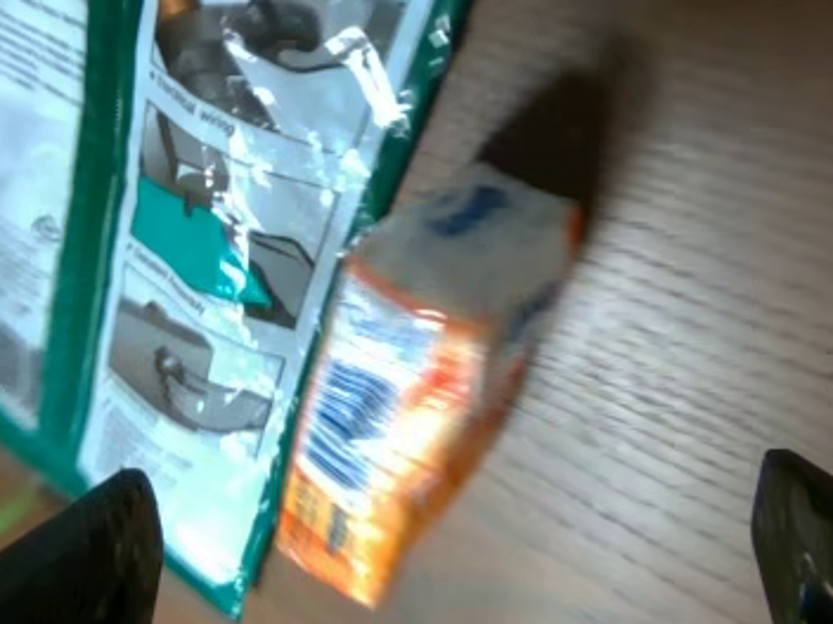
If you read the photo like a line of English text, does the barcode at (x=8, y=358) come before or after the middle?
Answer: Before.
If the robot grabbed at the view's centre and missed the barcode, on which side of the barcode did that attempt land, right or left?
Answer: Right.
